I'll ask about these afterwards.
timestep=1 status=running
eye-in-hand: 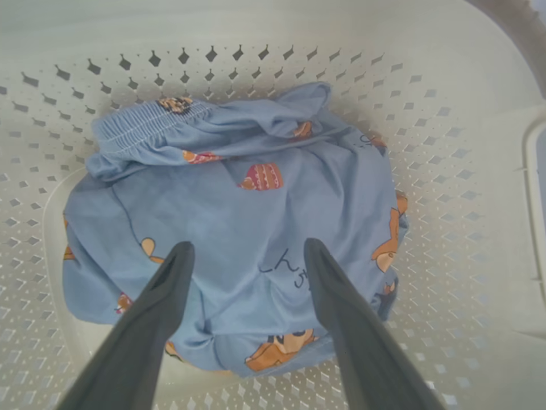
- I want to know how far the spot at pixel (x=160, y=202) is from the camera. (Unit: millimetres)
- ~130 mm
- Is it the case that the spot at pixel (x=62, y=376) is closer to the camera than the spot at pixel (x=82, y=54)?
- No
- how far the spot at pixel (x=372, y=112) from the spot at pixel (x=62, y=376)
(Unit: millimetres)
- ~260 mm
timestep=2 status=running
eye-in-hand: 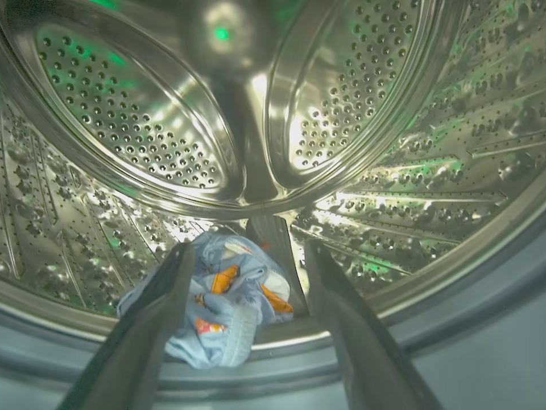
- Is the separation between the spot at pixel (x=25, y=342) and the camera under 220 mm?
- Yes
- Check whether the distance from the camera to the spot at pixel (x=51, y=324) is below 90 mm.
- No
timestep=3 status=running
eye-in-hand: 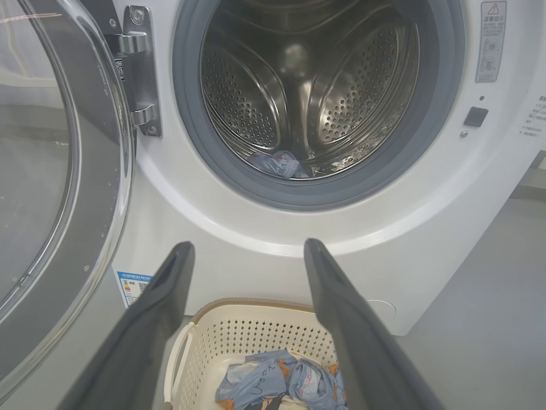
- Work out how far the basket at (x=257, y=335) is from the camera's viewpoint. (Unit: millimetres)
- ~500 mm
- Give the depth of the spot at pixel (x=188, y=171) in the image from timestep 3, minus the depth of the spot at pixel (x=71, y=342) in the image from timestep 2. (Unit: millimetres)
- 227 mm
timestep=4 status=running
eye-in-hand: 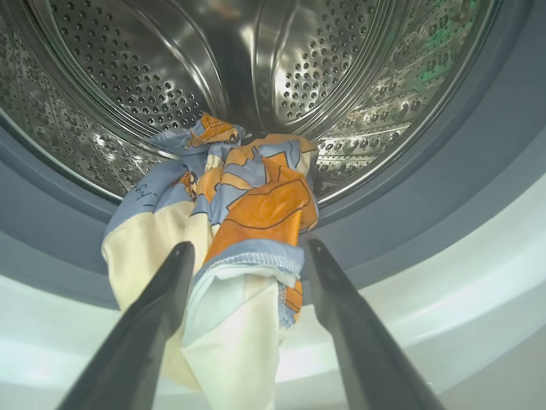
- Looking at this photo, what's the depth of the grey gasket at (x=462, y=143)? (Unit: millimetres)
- ~167 mm
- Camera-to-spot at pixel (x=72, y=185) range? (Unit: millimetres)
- ~175 mm
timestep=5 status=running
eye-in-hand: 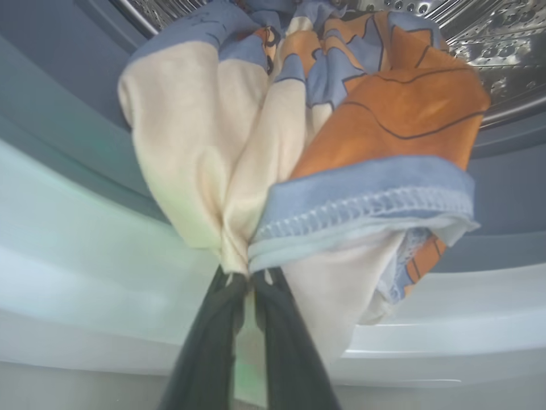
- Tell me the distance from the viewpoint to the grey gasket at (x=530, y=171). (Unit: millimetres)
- ~123 mm
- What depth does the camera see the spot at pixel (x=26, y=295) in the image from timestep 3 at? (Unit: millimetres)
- ~182 mm
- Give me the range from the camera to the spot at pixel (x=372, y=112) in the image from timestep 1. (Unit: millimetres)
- ~169 mm
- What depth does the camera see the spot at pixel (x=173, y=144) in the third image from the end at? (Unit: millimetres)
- ~357 mm
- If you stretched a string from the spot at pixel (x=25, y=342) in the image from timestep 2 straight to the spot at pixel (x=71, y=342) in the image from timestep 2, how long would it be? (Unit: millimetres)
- ~23 mm
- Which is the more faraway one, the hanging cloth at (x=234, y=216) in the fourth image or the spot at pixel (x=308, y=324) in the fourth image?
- The spot at pixel (x=308, y=324) in the fourth image
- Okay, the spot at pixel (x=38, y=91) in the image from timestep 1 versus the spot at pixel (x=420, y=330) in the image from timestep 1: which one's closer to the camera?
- The spot at pixel (x=38, y=91) in the image from timestep 1
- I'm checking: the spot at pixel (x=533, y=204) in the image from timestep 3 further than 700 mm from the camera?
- Yes
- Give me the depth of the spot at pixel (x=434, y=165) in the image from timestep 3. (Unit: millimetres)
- ~380 mm
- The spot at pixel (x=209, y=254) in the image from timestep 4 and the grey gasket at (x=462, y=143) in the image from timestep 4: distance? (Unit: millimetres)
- ~161 mm
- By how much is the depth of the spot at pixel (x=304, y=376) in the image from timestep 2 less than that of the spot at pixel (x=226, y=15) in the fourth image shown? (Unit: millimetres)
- 175 mm
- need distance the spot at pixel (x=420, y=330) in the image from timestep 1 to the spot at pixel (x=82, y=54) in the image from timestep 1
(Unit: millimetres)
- ~238 mm
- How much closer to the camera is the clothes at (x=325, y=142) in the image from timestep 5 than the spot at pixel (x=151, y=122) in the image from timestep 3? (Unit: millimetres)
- 248 mm
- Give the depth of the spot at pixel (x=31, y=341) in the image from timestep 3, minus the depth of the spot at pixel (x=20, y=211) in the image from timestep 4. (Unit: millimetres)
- 33 mm
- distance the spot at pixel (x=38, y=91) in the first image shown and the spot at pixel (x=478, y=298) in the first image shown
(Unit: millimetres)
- ~240 mm
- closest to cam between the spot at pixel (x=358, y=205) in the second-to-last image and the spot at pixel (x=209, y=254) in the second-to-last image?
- The spot at pixel (x=209, y=254) in the second-to-last image
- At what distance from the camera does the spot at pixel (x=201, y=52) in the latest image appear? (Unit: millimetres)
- ~84 mm
